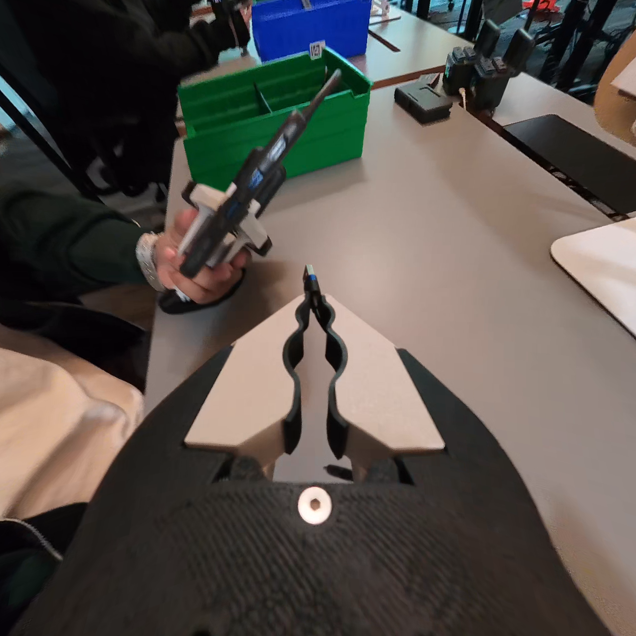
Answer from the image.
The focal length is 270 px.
Which is closer to where the photo was taken from, the point at column 277, row 354 or the point at column 232, row 462? Use a full sentence.
Looking at the point at column 277, row 354 and the point at column 232, row 462, the camera sits closer to the point at column 232, row 462.
For this image, determine the depth of the point at column 596, row 446. Use a full sentence.
The depth at the point at column 596, row 446 is 214mm.
What is the distance between the camera and the point at column 449, row 234? Use a full sentence.
The point at column 449, row 234 sits 354mm from the camera.
Can you tell how far the point at column 52, row 486 is from the camera? Use a full sentence.
The depth at the point at column 52, row 486 is 242mm.
What's the depth to the point at column 77, row 348? Use a full sentence.
From the viewpoint of this photo, the point at column 77, row 348 is 370mm away.
